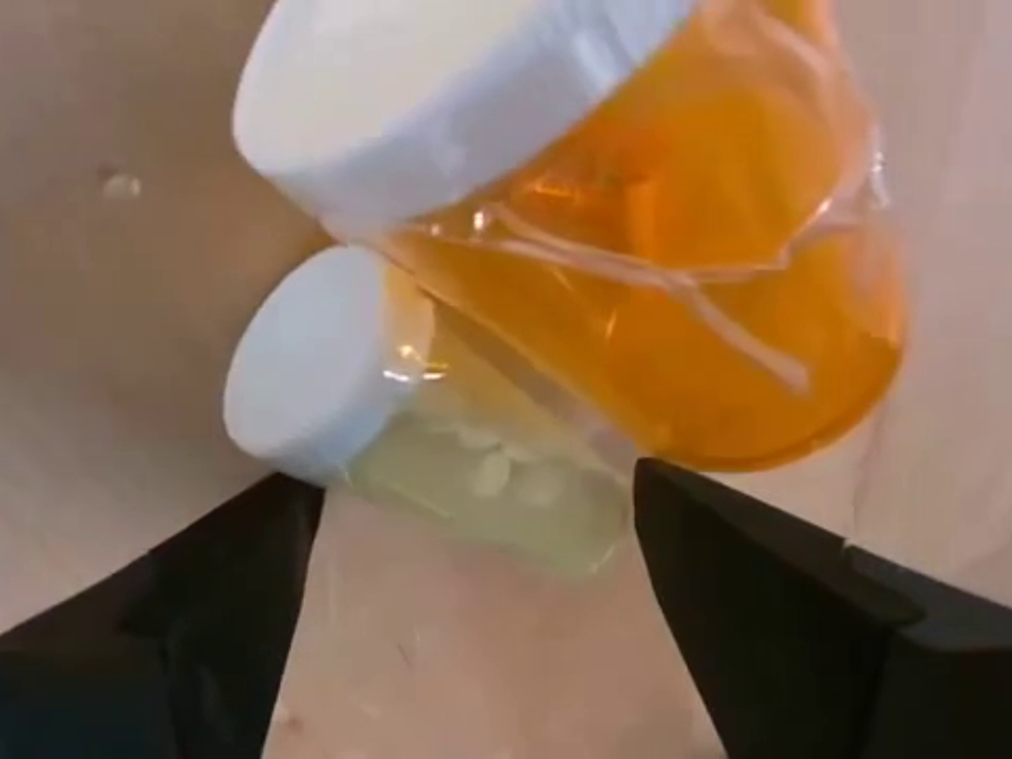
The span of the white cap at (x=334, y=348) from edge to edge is 28 mm.
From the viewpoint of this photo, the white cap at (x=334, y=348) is 80 mm away.
